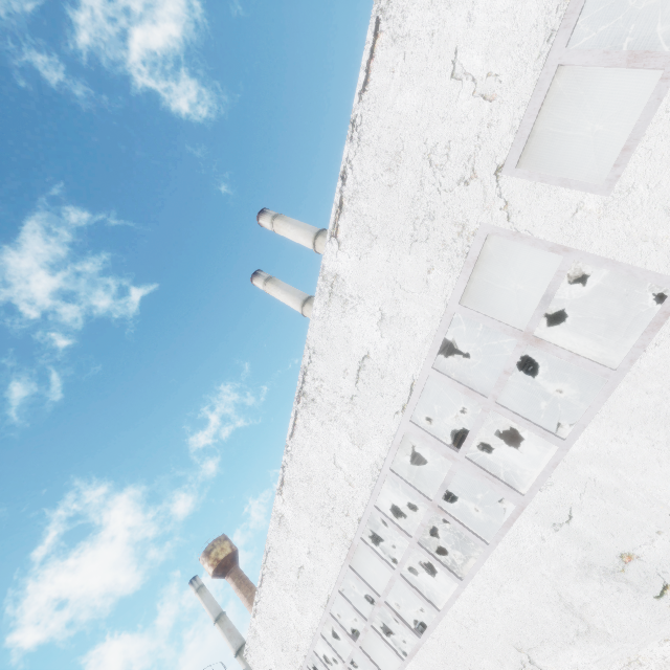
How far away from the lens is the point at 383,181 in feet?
19.0

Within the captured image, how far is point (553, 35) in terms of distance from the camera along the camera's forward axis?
13.1 ft

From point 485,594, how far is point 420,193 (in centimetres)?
761

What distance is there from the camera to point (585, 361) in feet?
15.2

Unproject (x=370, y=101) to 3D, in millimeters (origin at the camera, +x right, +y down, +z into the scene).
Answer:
(585, -3904, 5590)

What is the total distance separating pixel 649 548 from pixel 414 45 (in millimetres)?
7939

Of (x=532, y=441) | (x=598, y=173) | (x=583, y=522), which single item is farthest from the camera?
(x=532, y=441)

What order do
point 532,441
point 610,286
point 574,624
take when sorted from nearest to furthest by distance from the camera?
point 574,624 < point 610,286 < point 532,441

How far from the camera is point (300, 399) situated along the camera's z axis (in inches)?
340

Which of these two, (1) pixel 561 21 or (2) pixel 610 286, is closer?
(1) pixel 561 21

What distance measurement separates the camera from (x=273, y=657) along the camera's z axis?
544 inches

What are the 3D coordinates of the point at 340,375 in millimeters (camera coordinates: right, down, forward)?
(130, 908, 7543)

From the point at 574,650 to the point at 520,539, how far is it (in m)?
2.01

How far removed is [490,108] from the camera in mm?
4570

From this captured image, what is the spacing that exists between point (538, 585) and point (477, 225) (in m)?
6.21

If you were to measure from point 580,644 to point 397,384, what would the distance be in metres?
5.19

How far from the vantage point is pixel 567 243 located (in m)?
4.40

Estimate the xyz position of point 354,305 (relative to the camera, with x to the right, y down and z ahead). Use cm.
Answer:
(39, -61, 682)

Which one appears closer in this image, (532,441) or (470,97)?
(470,97)

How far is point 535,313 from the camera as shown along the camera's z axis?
4867 mm

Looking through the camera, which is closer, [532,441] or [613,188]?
[613,188]

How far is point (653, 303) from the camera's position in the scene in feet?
32.8

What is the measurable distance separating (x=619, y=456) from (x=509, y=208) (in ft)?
12.3
